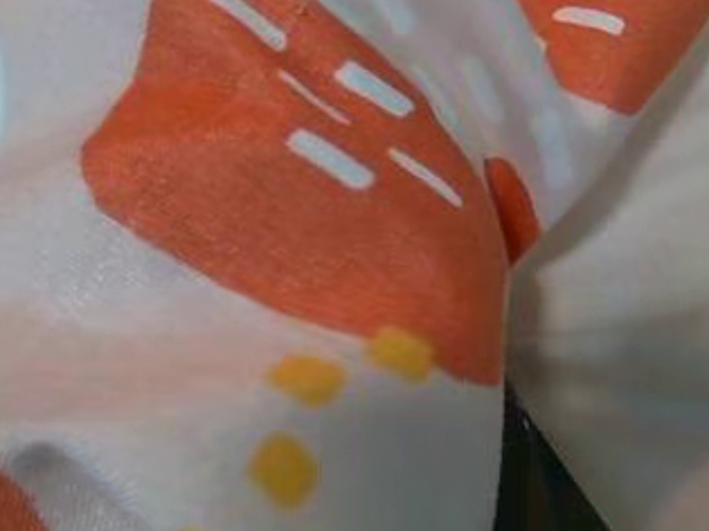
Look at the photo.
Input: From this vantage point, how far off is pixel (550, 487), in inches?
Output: 2.9
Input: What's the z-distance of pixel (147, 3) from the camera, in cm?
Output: 7.3
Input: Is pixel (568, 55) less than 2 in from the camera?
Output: no
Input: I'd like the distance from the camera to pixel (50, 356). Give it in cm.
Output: 6.0
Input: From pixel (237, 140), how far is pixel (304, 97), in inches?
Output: 0.3
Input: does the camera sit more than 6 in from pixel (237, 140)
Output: no
